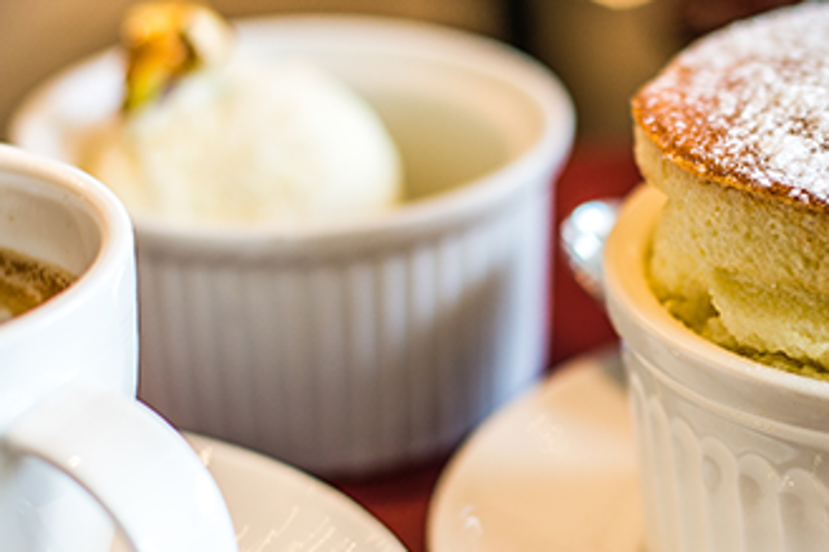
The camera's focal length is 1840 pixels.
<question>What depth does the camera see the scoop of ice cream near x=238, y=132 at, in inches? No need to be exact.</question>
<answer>about 12 in</answer>
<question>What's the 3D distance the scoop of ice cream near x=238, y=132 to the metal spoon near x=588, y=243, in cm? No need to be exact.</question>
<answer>about 6 cm</answer>
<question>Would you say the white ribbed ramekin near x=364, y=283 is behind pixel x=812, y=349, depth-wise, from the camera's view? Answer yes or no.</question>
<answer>yes</answer>
